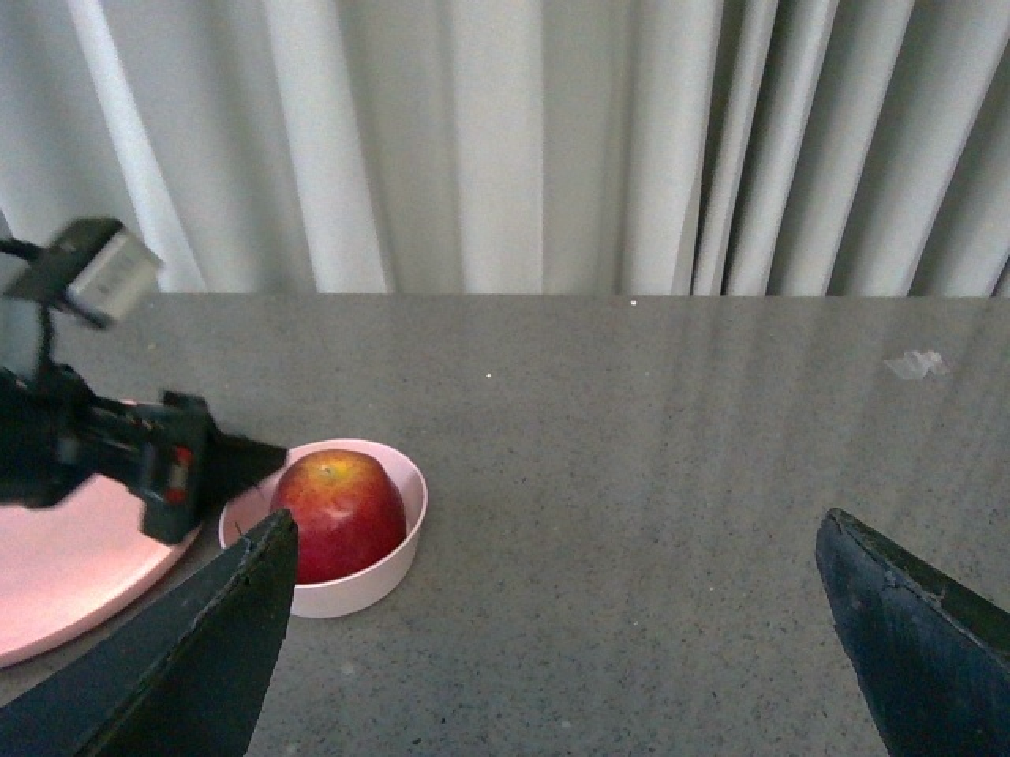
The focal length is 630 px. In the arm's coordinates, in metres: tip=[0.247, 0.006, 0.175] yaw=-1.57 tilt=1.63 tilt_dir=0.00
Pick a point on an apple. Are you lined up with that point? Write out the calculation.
Apple: pixel (335, 511)
Where the gripper would land, going straight down: below the picture
Error right in the picture ≈ -0.103 m
Error up in the picture ≈ 0.190 m
Picture right, in the arm's axes = (cos(yaw), sin(yaw)) = (cos(-1.57), sin(-1.57)) = (0.001, -1.000)
Picture up, in the arm's axes = (-sin(yaw), cos(yaw)) = (1.000, 0.001)
Move = error right × picture right + error up × picture up = -0.103 × (0.001, -1.000) + 0.190 × (1.000, 0.001) = (0.190, 0.103) m
New position = tip + move = (0.247, 0.006) + (0.190, 0.103) = (0.437, 0.109) m
Distance to move = √(0.190² + 0.103²) = 0.216 m
Lined up (within 0.02 m)? 0.216 ≥ 0.02, so no
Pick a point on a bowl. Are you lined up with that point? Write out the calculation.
Bowl: pixel (355, 592)
Where the gripper would land, going straight down: below the picture
Error right in the picture ≈ -0.096 m
Error up in the picture ≈ 0.178 m
Picture right, in the arm's axes = (cos(yaw), sin(yaw)) = (cos(-1.57), sin(-1.57)) = (0.001, -1.000)
Picture up, in the arm's axes = (-sin(yaw), cos(yaw)) = (1.000, 0.001)
Move = error right × picture right + error up × picture up = -0.096 × (0.001, -1.000) + 0.178 × (1.000, 0.001) = (0.178, 0.096) m
New position = tip + move = (0.247, 0.006) + (0.178, 0.096) = (0.425, 0.102) m
Distance to move = √(0.178² + 0.096²) = 0.202 m
Lined up (within 0.02 m)? 0.202 ≥ 0.02, so no
